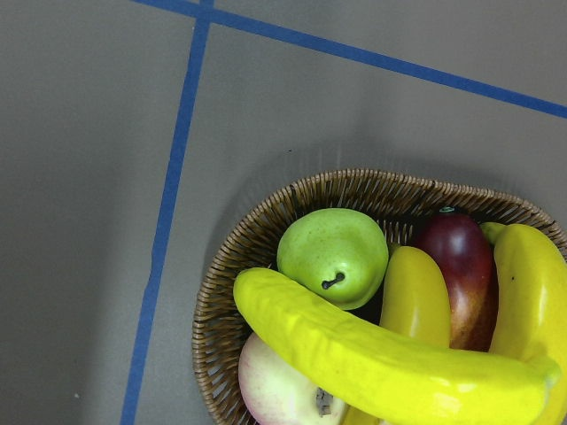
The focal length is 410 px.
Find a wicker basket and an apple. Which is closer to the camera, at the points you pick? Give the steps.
Wicker basket: at (396, 199), depth ≈ 30.4 cm
Apple: at (333, 248), depth ≈ 24.9 cm
Depths: 24.9 < 30.4
Answer: apple
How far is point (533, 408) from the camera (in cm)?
18.9
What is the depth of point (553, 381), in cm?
20.9
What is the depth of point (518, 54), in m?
0.343
